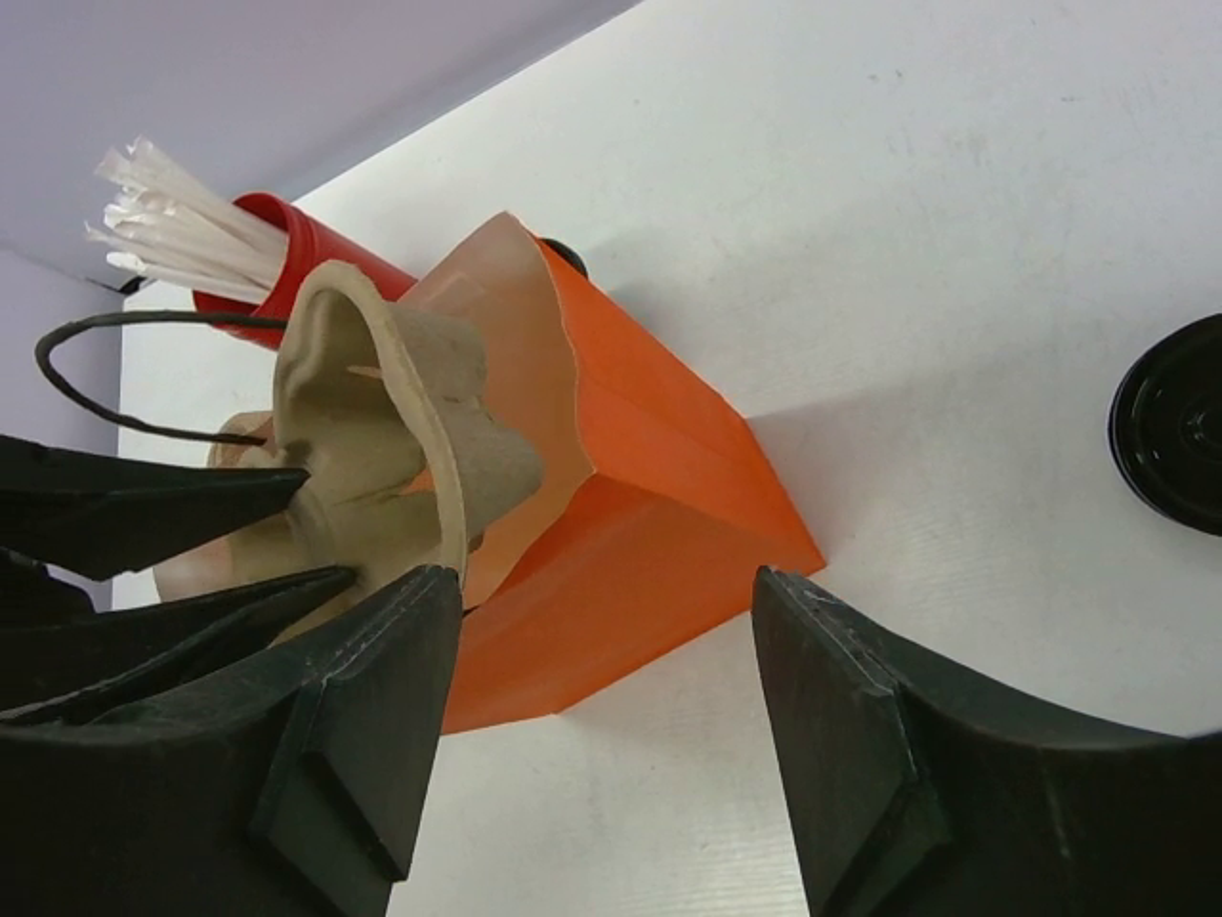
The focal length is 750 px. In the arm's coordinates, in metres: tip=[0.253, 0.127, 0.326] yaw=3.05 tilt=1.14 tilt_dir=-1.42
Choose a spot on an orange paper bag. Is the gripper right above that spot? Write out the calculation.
Orange paper bag: at (634, 553)
Going straight down, the gripper lands at: (864, 593)
Gap right in the image ~ -0.051 m
Gap up in the image ~ 0.010 m
Image right, in the arm's axes = (cos(yaw), sin(yaw)) = (cos(3.05), sin(3.05)) = (-0.996, 0.091)
Image up, in the arm's axes = (-sin(yaw), cos(yaw)) = (-0.091, -0.996)
Move = gap right * image right + gap up * image up = -0.051 * (-0.996, 0.091) + 0.010 * (-0.091, -0.996) = (0.050, -0.015) m
New position = tip + move = (0.253, 0.127) + (0.050, -0.015) = (0.303, 0.112) m
Length of the move = sqrt(0.050**2 + (-0.015)**2) = 0.052 m
Lined up (within 0.02 m)? 0.052 >= 0.02, so no
